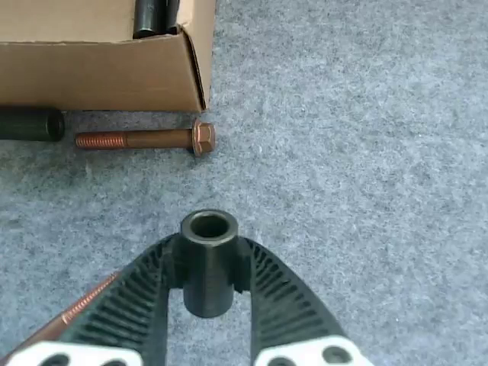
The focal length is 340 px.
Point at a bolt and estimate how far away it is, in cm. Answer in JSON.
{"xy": [146, 139], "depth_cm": 18.1}
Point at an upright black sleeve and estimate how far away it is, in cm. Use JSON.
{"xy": [204, 290], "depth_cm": 11.5}
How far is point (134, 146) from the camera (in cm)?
18.3
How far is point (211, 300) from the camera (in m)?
0.118
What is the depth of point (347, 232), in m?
0.174
